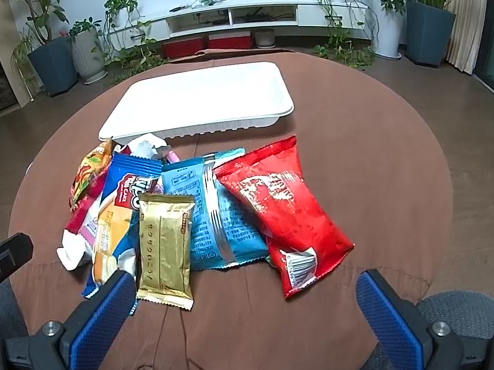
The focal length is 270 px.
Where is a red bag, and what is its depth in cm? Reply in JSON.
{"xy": [284, 207], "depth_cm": 19.4}
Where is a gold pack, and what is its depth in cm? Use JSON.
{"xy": [166, 242], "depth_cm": 19.9}
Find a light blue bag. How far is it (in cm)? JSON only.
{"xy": [210, 216], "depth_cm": 20.9}
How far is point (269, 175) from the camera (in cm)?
20.3
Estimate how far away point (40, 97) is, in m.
1.983
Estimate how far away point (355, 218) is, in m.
0.248
